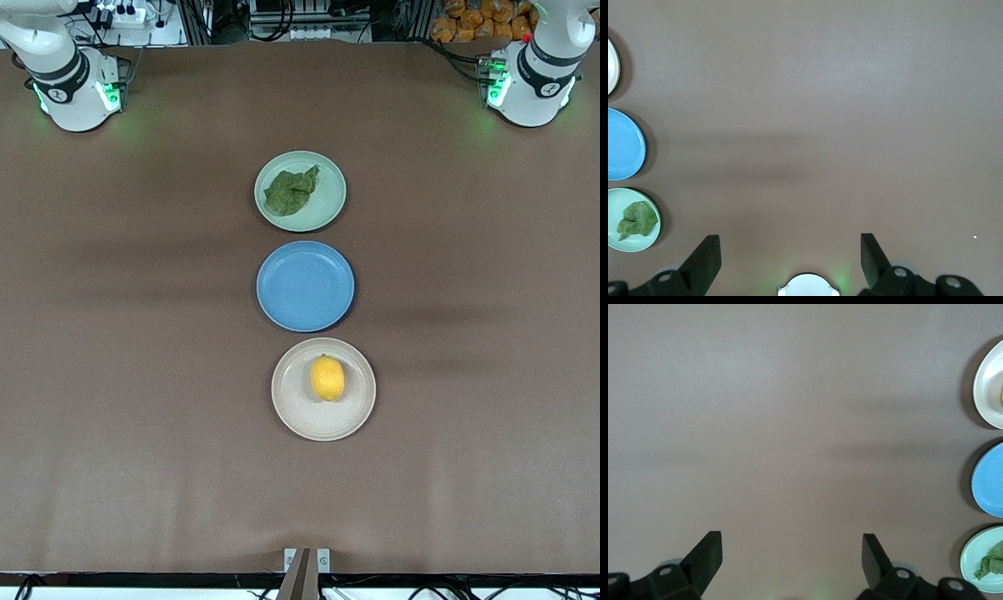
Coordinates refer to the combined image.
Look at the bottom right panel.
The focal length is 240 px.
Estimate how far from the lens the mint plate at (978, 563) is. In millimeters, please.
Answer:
608 millimeters
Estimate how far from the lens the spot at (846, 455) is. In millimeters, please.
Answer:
557 millimeters
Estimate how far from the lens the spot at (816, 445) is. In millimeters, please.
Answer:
552 millimeters
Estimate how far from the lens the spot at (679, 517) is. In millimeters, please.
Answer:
617 millimeters
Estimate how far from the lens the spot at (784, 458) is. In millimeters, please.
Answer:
564 millimeters
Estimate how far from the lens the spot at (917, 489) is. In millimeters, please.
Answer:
575 millimeters
